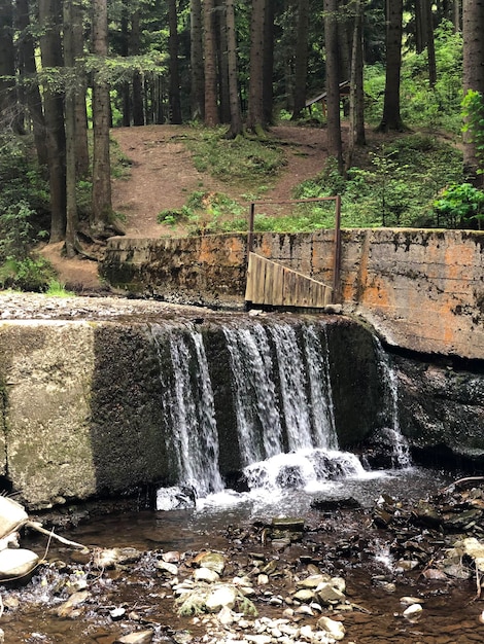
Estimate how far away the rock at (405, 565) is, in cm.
548.2
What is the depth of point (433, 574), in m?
5.281
